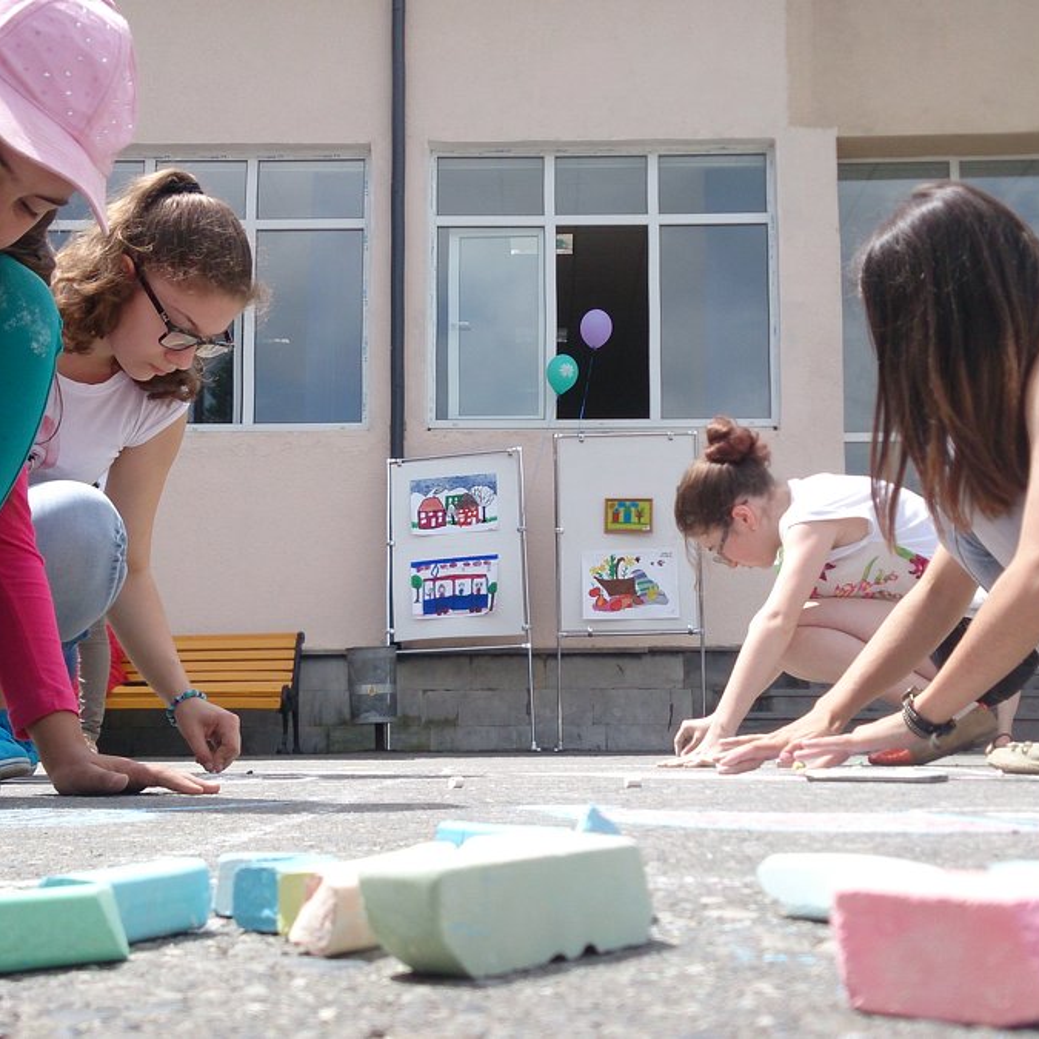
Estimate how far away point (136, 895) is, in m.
1.034
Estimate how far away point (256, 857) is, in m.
1.108
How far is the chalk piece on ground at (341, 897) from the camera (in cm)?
93.5
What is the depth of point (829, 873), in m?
0.997
